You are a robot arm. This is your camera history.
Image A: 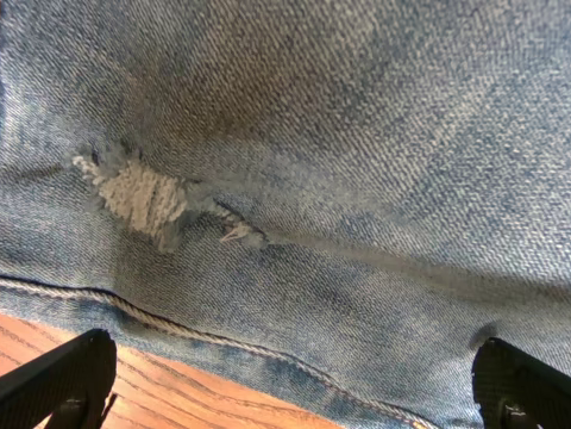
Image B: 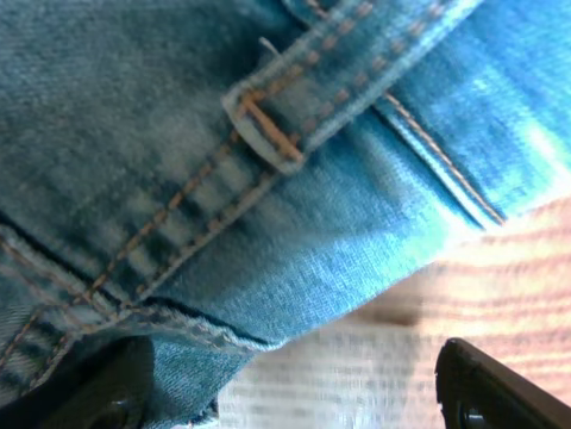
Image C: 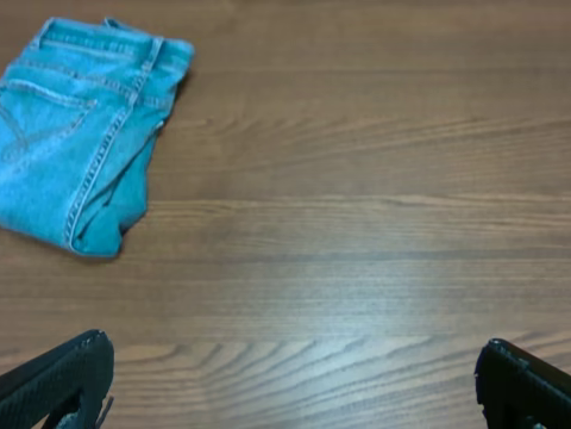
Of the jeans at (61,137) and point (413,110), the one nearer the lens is the jeans at (61,137).
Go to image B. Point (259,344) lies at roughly four inches from the camera.
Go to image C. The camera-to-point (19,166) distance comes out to seventeen inches.
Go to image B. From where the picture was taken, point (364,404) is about four inches away.
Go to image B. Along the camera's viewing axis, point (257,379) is four inches out.
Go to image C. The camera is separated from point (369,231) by seventeen inches.
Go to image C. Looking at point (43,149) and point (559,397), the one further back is point (43,149).
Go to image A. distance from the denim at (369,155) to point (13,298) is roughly four inches
